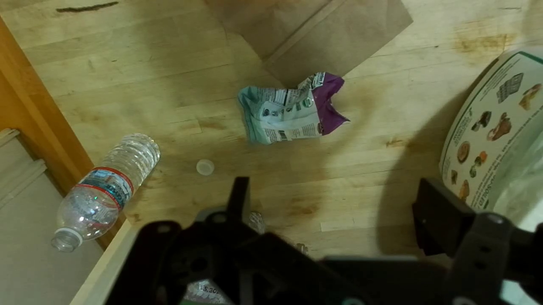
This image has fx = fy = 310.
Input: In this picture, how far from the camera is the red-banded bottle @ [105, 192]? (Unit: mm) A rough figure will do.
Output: 367
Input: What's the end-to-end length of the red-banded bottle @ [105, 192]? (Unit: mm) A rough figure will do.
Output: 194
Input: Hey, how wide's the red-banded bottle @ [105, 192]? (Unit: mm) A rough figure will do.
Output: 59
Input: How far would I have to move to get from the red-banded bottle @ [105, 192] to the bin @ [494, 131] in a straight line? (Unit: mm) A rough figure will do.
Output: 439
